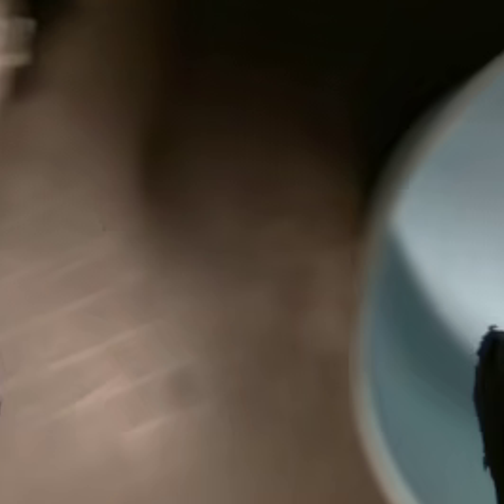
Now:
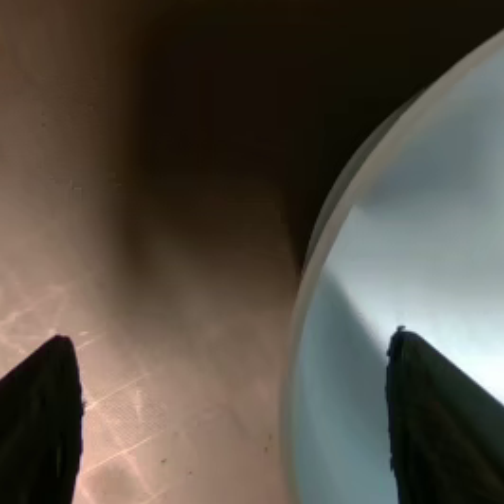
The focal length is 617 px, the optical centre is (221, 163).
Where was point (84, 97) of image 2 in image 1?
[194, 54]
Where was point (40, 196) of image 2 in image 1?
[149, 133]
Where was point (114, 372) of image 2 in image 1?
[193, 289]
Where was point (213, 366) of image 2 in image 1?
[276, 294]
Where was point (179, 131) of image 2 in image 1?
[270, 90]
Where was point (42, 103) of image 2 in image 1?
[159, 55]
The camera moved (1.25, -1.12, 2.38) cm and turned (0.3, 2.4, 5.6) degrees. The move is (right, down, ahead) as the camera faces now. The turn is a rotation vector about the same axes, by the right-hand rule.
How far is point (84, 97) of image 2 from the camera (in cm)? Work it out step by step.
In image 1: (194, 54)
Lens distortion: small
With the camera's turn undone = (194, 54) rotated by (-0.3, -2.4, -5.6) degrees = (158, 61)
Disparity in x = 158 − 84 = 74 px
Pixels from centre = 158 − 221 = -63 px
Depth = (focal length × move right − pixels from centre × move ahead) ÷ disparity = (617 × 1.25 − (-63) × 2.38) ÷ 74 = (771.25 − (-149.94)) ÷ 74 = 921.19 ÷ 74 = 12.4 cm
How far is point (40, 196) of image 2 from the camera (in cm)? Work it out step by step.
In image 1: (149, 133)
Lens distortion: small
With the camera's turn undone = (149, 133) rotated by (-0.3, -2.4, -5.6) degrees = (120, 145)
Disparity in x = 120 − 40 = 80 px
Pixels from centre = 120 − 221 = -101 px
Depth = (focal length × move right − pixels from centre × move ahead) ÷ disparity = (617 × 1.25 − (-101) × 2.38) ÷ 80 = (771.25 − (-240.38)) ÷ 80 = 1011.63 ÷ 80 = 12.6 cm
